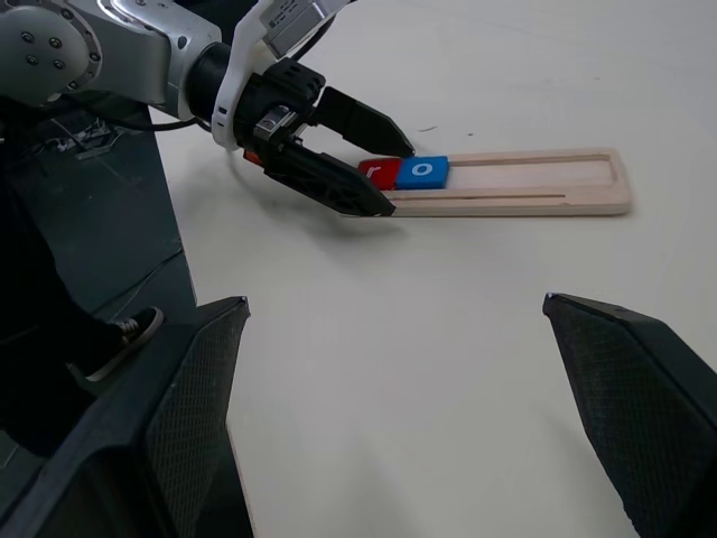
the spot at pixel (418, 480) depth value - 0.17m.
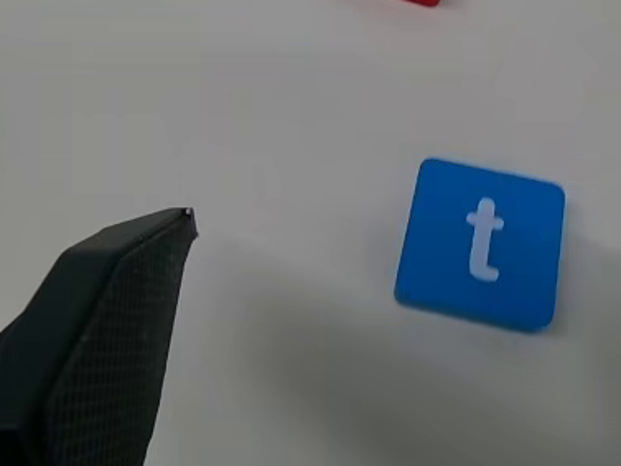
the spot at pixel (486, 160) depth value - 0.14m.
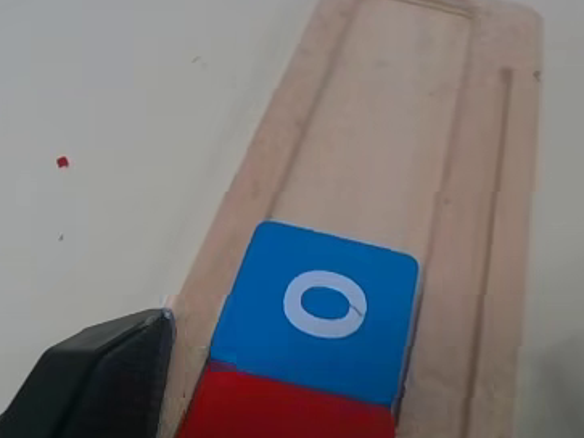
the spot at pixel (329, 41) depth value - 0.16m.
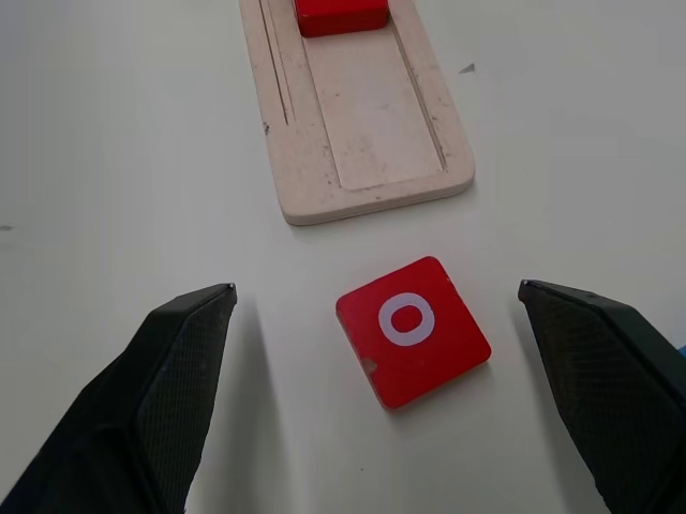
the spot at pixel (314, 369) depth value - 0.11m.
